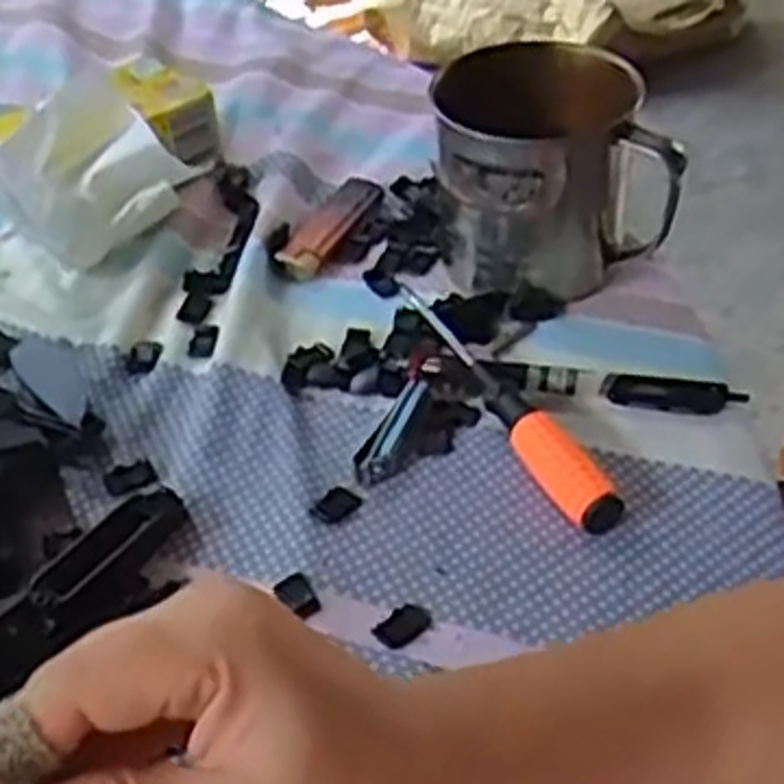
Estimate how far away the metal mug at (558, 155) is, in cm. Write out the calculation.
Opposite edges: (563, 41), (563, 303)
Real size across the line of sight ≈ 11.9 cm
Size in pixels = 303 - 41 = 262 px
Focal length ≈ 1210 px
Depth = focal length · real size / size in pixels = 1210 · 11.9 / 262 = 55.0 cm
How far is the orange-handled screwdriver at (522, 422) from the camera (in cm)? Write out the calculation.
Opposite edges: (405, 284), (604, 533)
Real size across the line of sight ≈ 13.3 cm
Size in pixels = √((604 - 405)² + (533 - 284)²) = 319 px
Depth = focal length · real size / size in pixels = 1210 · 13.3 / 319 = 50.4 cm
